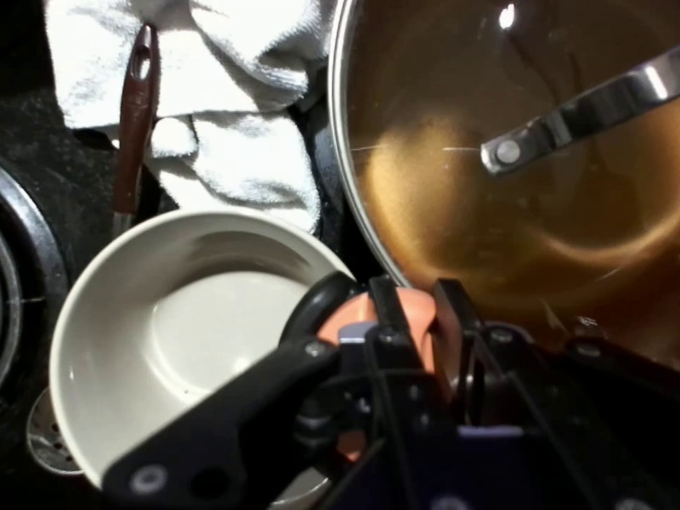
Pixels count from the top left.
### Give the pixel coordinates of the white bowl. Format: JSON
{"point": [106, 333]}

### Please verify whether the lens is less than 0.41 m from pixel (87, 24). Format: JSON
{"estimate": true}

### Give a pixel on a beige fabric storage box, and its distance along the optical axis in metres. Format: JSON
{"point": null, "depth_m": null}

